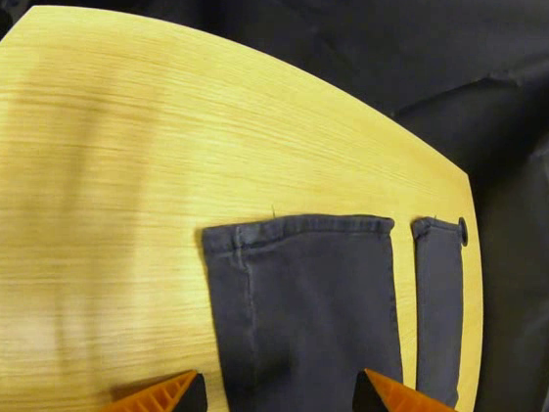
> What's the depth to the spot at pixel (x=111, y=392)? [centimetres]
About 10.4 centimetres
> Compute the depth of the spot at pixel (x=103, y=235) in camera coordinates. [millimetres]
About 126 millimetres
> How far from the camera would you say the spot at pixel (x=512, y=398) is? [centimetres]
About 41.2 centimetres
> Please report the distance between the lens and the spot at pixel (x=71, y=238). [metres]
About 0.116 metres
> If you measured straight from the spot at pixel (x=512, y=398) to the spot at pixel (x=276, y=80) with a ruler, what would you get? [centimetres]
About 79.8 centimetres
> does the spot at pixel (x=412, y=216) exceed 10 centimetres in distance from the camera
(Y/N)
Y
